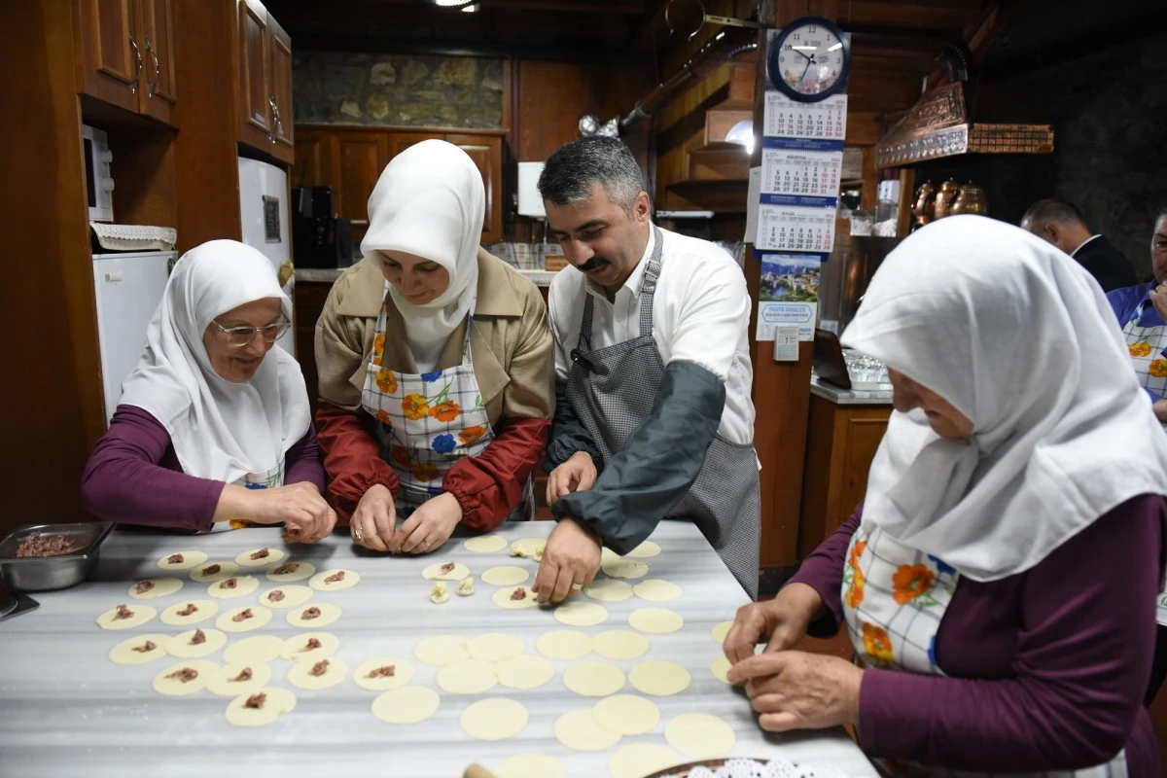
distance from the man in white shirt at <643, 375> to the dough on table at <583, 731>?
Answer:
81 cm.
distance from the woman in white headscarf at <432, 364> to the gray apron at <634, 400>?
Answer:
39 cm.
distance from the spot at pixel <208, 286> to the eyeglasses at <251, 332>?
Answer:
11 cm.
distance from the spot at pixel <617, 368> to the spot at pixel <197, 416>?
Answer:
78 cm.
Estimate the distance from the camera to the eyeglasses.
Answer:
179 cm.
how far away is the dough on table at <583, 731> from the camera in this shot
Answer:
120 cm.
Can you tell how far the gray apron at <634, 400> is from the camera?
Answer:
188 cm.
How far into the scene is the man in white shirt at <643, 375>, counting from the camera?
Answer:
187 cm.
